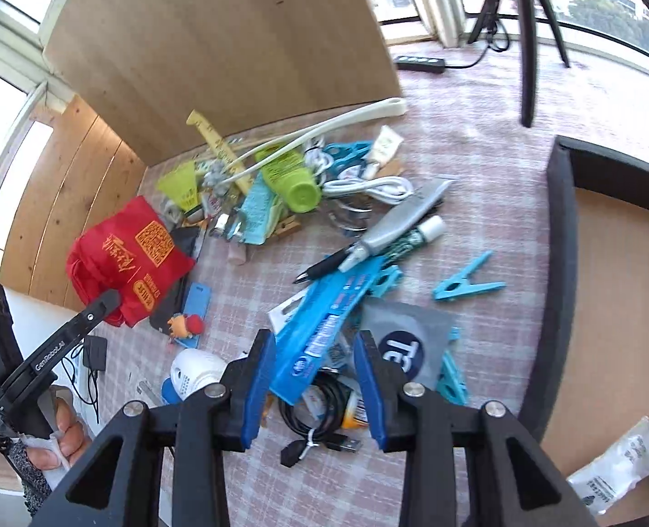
How far from the camera would you say the green tube @ (290, 175) is (centimetres)? Return JSON.
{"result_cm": 21.3}

the camera and the bag @ (131, 261) more than 40 centimeters apart? Return JSON.
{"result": false}

Is the blue packet @ (327, 321) more than 10 centimeters from where the picture was taken? Return JSON.
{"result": true}

Which is further into the scene, the blue clothes peg @ (463, 281) or the black pen @ (327, 266)? Return JSON.
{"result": "black pen"}

Depth to the point at (440, 268), please. Give it in centimetres. Return JSON.
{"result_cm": 20.2}

Please report the distance between the lens and the point at (397, 247). Give it in centimetres. Return JSON.
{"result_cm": 20.7}

What distance separates the grey sachet @ (409, 343) from the camera (centimetres)? Return JSON.
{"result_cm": 17.7}

Is the gap between the camera and the point at (382, 478) smaller than 7 centimeters? Return JSON.
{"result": false}

